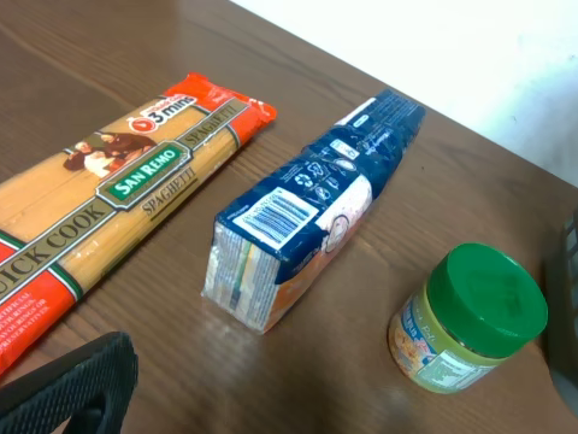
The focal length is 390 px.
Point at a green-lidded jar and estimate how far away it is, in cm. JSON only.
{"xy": [472, 317], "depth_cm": 21.1}
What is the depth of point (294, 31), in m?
0.613
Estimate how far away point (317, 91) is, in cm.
50.7
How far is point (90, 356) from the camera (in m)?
0.077
